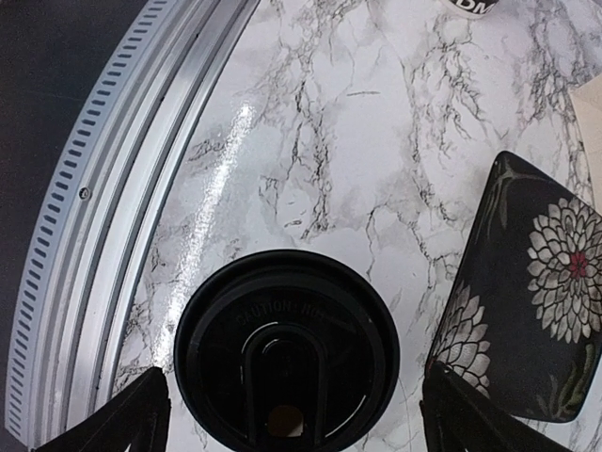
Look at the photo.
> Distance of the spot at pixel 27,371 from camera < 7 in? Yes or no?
No.
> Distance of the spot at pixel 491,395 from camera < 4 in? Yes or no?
No.
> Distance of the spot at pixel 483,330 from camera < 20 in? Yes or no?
Yes.
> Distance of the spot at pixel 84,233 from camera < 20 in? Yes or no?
Yes.
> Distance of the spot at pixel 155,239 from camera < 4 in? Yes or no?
No.
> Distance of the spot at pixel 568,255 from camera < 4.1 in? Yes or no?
No.
